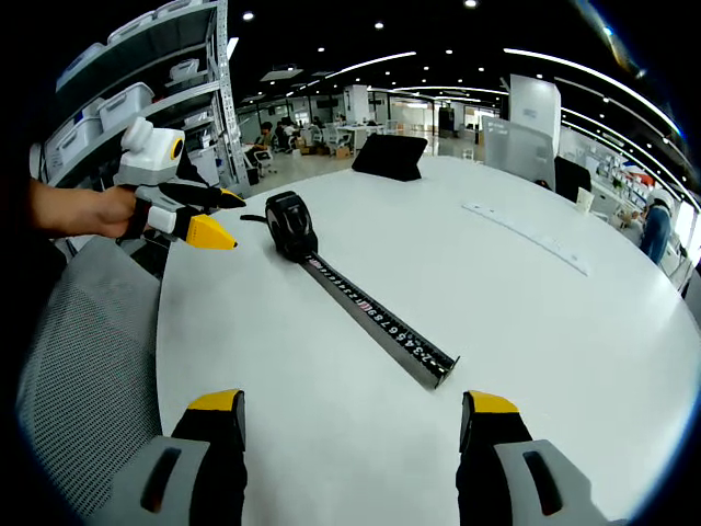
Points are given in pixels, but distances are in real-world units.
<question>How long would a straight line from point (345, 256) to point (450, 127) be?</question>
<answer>Somewhere around 574.8 centimetres.</answer>
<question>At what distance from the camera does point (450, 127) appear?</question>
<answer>Depth: 422.1 centimetres.</answer>
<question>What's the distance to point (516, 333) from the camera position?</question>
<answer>Approximately 18.4 centimetres.</answer>
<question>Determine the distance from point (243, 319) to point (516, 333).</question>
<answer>I'd say 28.3 centimetres.</answer>
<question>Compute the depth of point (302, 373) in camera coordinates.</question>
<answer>I'd say 17.8 centimetres.</answer>
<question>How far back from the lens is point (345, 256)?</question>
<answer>Its depth is about 29.7 centimetres.</answer>
